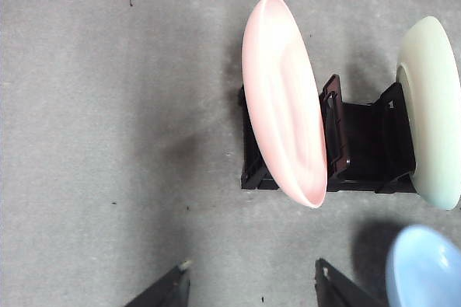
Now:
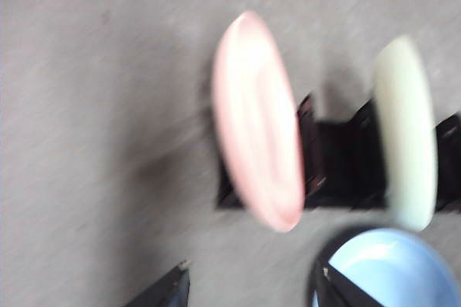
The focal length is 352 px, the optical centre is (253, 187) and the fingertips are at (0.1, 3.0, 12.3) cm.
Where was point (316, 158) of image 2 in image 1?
[342, 139]
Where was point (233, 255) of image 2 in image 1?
[260, 233]
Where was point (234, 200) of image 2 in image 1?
[260, 179]
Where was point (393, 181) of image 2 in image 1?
[421, 161]
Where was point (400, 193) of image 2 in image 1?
[428, 172]
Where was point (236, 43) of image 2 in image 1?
[263, 25]
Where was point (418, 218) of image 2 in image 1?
[446, 199]
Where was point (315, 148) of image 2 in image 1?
[340, 130]
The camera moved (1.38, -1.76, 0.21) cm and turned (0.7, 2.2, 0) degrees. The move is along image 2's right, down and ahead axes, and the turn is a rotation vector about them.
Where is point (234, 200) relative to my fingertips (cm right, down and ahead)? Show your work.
In image 1: (260, 179)
Lens distortion: small
Without the rotation = (260, 179) rotated by (-0.7, -2.2, 0) degrees = (246, 183)
Shift in y = 183 − 200 = -17 px
Pixels from centre = 183 − 187 = -4 px
Depth = (focal length × move down − pixels from centre × move ahead) ÷ shift = (352 × (-1.76) − (-4) × 0.21) ÷ (-17) = (-619.52 − (-0.84)) ÷ (-17) = -618.68 ÷ (-17) = 36.4 cm
Right of the camera = (x − centre x) × depth ÷ focal length = (234 − 253) × 36.4 ÷ 352 = -2.0 cm
Down from the camera = (y − centre y) × depth ÷ focal length = (200 − 187) × 36.4 ÷ 352 = 1.3 cm
From the fingertips = (right, down, depth) − fingertips = (-2.0, 1.3, 36.4) − (0.1, 3.0, 12.3) = (-2.1, -1.7, 24.1) cm
If I closed now, would that point be between the fingertips? no
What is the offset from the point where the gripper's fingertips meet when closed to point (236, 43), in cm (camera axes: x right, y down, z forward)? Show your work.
In image 1: (263, 25)
Lens distortion: too large to triangulate
Depth ≈ 27.7 cm
Right of the camera = (x − centre x) × depth ÷ focal length = (236 − 253) × 27.7 ÷ 352 = -1.3 cm
Down from the camera = (y − centre y) × depth ÷ focal length = (43 − 187) × 27.7 ÷ 352 = -11.3 cm
From the fingertips = (right, down, depth) − fingertips = (-1.3, -11.3, 27.7) − (0.1, 3.0, 12.3) = (-1.4, -14.3, 15.4) cm
If I closed now, would that point be between the fingertips? no
